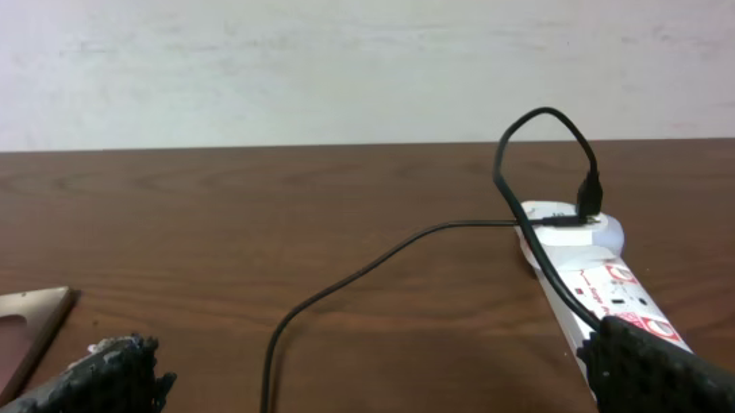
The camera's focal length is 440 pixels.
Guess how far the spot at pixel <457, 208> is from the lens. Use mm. Approximately 454 mm.
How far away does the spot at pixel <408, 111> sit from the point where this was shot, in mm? Approximately 571 mm.
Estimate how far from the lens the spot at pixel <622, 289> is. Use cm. Approximately 30.7 cm.
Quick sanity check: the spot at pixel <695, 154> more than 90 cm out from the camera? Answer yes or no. No.
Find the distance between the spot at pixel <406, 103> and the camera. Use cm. Approximately 56.6 cm.
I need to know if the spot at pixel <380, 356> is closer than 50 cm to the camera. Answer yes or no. Yes.
